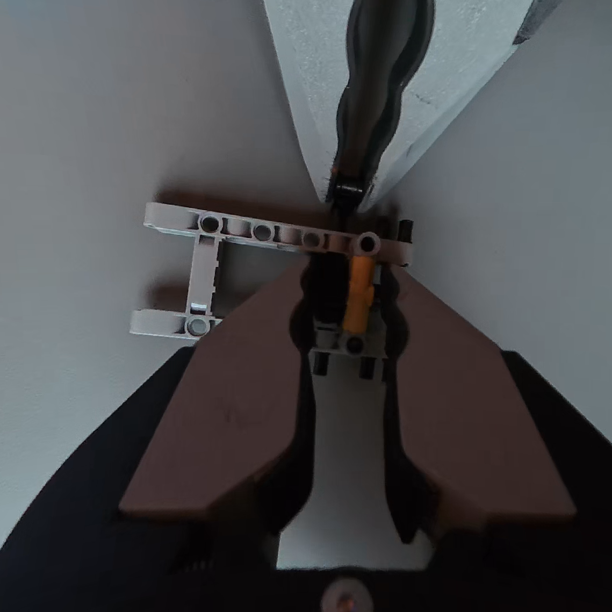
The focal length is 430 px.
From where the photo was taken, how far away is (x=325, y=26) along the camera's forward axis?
102 mm

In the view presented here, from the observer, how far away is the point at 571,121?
16.8 cm

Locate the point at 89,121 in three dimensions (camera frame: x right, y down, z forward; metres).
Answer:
(-0.065, -0.056, 0.140)

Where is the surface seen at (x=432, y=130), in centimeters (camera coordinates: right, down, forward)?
(3.6, -4.9, 11.8)

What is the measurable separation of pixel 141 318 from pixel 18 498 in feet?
0.225

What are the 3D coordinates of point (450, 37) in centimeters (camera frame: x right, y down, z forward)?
(3.5, -6.4, 10.0)

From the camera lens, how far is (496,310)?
0.169 meters

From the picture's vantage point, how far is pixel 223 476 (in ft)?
0.230

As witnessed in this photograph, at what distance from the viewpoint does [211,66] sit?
0.144 metres

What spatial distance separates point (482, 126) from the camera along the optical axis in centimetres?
16.2

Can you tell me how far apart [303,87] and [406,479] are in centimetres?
9.8

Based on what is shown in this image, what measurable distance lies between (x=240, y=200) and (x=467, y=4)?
3.39 inches

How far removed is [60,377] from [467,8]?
0.153 meters

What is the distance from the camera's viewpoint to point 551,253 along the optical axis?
6.74 inches

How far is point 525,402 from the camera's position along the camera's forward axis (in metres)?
0.077

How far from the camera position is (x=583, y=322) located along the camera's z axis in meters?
0.176
